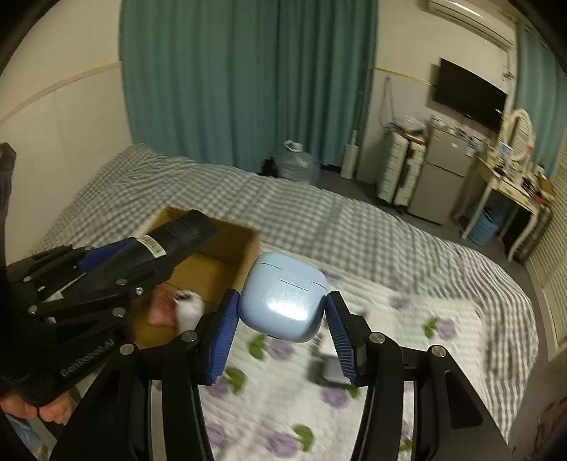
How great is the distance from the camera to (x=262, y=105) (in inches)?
67.05

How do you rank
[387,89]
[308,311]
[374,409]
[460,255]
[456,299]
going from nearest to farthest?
[374,409] → [308,311] → [456,299] → [460,255] → [387,89]

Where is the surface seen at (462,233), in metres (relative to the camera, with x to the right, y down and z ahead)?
(1.630, -0.044, 1.491)

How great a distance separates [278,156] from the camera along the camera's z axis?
161.9 centimetres

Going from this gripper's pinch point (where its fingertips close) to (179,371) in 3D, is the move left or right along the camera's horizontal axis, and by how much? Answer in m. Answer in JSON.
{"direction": "left", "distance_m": 0.035}

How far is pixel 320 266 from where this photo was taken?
370mm

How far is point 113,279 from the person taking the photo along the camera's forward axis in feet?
0.328

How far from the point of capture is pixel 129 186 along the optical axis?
0.506 meters

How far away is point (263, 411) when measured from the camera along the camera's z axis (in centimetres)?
23.0

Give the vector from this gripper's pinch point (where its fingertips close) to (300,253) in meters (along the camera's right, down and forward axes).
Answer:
(0.031, -0.008, 0.270)

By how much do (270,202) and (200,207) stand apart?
0.166 m

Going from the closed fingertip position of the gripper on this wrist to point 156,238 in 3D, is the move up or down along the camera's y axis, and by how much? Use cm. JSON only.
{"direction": "up", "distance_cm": 3.6}

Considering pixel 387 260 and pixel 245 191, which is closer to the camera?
pixel 387 260

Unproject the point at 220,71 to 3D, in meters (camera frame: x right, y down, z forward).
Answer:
(-0.410, -1.099, 1.084)

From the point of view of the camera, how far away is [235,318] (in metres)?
0.104

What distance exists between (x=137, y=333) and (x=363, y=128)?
2.124 metres

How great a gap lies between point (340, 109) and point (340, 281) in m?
1.963

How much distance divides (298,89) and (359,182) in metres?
1.117

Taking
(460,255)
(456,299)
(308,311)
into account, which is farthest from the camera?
(460,255)

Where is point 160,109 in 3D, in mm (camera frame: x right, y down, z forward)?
(-647, -682, 871)

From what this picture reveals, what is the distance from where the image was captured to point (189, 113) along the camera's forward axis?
3.497 feet

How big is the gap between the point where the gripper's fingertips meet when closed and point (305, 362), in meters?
0.225

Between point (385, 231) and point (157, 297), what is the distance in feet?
1.541

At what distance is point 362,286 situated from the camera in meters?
0.351

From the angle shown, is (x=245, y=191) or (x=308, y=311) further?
(x=245, y=191)

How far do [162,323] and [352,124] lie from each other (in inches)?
83.42

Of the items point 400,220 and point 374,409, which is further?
point 400,220
